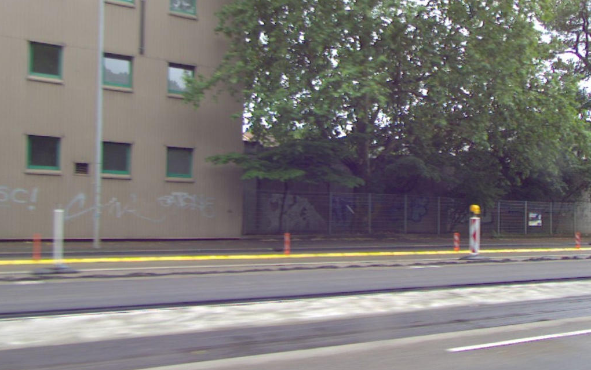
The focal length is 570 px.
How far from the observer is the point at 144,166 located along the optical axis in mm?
25964

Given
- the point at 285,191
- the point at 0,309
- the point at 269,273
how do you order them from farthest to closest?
the point at 285,191 → the point at 269,273 → the point at 0,309

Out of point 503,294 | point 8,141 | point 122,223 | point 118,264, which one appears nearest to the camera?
point 503,294

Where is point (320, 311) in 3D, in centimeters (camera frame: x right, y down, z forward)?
(37, 177, 821)

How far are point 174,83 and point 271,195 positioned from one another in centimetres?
792

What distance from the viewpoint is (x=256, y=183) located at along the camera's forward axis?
101ft

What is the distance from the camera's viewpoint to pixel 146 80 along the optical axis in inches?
1030

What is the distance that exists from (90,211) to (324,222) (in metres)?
13.5

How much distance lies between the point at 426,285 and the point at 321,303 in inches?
118

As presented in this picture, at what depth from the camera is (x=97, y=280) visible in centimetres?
999

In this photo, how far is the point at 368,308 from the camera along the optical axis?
866cm

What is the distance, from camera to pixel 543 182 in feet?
133

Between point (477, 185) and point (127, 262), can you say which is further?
point (477, 185)

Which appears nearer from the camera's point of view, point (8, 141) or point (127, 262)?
point (127, 262)

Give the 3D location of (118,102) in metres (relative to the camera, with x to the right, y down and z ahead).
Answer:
(-7.66, -3.41, 25.57)

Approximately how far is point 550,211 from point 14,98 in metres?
36.3

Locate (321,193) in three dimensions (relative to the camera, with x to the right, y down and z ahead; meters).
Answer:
(1.56, 0.52, 33.58)

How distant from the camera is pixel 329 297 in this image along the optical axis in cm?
949

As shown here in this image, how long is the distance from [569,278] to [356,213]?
2004 centimetres

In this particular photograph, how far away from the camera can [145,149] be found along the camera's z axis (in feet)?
85.2

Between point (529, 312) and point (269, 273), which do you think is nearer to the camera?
point (529, 312)

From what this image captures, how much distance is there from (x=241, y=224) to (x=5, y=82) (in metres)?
12.3

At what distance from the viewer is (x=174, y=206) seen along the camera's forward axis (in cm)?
2649
